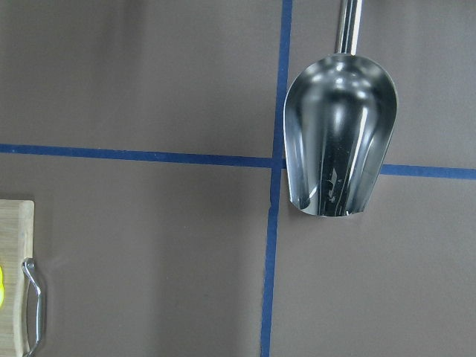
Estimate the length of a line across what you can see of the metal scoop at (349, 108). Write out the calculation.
Real span ≈ 9.6 cm
Opposite edges: (284, 108), (396, 108)
Span in the image = 396 - 284 = 112 px
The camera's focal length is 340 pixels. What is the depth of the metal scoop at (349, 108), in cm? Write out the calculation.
Distance from the camera = focal length * real span / span in the image = 340 * 9.6 / 112 = 29.1 cm
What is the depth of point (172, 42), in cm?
36.2
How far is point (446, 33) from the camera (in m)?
0.331
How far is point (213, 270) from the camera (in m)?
0.353
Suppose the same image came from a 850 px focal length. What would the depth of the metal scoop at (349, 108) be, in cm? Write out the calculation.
Distance from the camera = focal length * real span / span in the image = 850 * 9.6 / 112 = 72.9 cm
